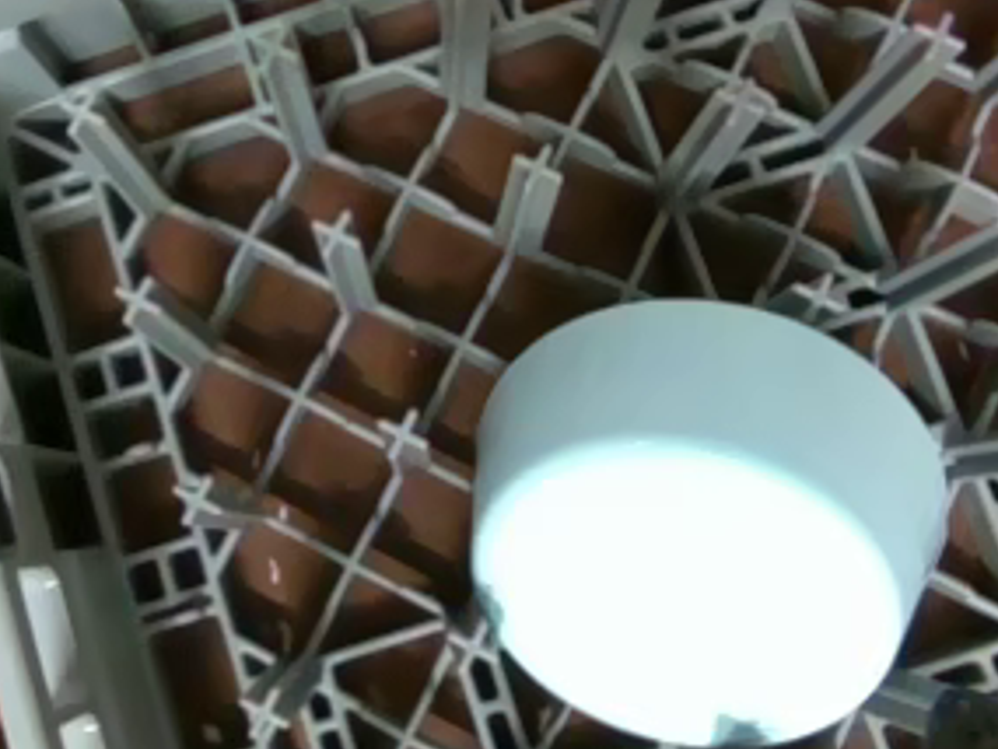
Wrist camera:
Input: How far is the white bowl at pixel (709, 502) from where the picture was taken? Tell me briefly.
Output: 0.247 m, roughly.
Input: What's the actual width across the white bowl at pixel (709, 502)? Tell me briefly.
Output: About 0.105 m across.
